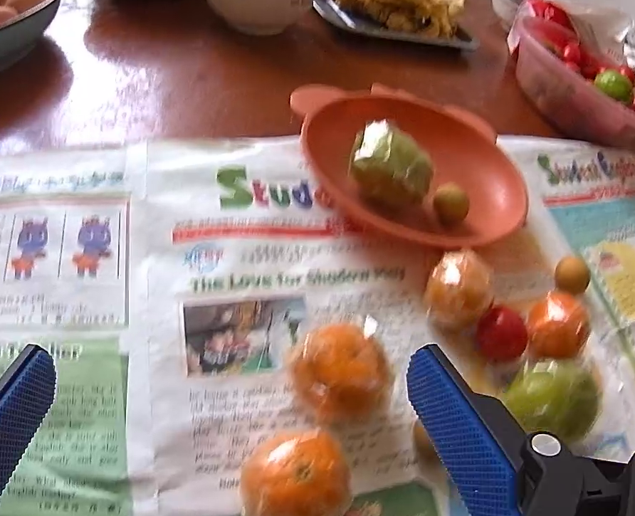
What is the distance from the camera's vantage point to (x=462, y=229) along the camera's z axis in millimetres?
267

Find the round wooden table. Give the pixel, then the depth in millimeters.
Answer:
(201, 84), 309 millimeters

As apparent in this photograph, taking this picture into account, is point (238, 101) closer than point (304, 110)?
No

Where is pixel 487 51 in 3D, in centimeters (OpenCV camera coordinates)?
(23.1, -25.6, 49.4)

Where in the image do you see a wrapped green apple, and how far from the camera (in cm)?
(553, 398), 17.4 cm

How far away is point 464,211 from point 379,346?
121 mm

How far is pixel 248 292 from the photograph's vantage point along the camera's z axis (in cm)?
20.7

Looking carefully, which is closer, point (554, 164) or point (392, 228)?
point (392, 228)

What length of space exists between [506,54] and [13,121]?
571mm

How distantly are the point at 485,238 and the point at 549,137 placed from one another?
240mm

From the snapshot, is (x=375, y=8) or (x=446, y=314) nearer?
(x=446, y=314)

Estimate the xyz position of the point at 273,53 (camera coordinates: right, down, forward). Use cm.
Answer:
(-3.4, -18.2, 36.1)

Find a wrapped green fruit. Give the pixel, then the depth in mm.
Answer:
(389, 166), 234 mm

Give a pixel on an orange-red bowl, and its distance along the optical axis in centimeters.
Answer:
[478, 162], 30.0 centimeters

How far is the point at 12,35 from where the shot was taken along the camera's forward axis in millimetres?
247

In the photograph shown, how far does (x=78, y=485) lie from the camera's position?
136 mm

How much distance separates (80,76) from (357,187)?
23.2 cm

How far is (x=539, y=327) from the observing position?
0.216m

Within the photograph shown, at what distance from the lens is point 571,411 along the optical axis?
172mm

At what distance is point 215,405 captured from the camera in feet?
0.565

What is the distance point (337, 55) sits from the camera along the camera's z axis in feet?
1.260

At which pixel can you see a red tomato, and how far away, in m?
(501, 334), 0.208 m

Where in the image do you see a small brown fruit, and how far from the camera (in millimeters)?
(451, 203), 257 millimeters
